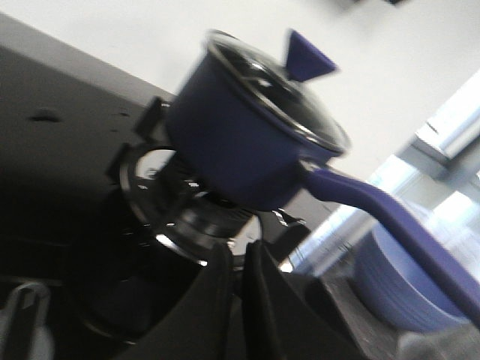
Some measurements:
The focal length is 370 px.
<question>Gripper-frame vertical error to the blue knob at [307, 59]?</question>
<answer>It's 4.5 cm up.</answer>
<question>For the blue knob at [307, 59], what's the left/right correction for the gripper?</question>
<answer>From here, 6.2 cm right.</answer>
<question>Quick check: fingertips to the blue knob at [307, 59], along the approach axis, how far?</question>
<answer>23.6 cm more.</answer>
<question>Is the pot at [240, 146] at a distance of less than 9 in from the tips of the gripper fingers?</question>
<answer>yes</answer>
